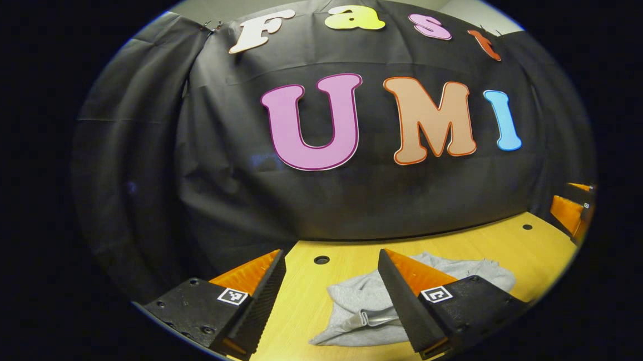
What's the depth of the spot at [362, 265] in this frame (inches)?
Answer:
Roughly 19.3 inches.
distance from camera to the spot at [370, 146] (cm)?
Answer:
Roughly 44.2 centimetres.
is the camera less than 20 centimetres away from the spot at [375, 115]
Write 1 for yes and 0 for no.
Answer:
0
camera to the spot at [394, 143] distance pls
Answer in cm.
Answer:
Roughly 43.0 centimetres.
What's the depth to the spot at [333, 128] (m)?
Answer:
Roughly 0.445 metres.
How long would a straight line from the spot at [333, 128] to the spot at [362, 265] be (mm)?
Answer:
Roughly 470 millimetres.
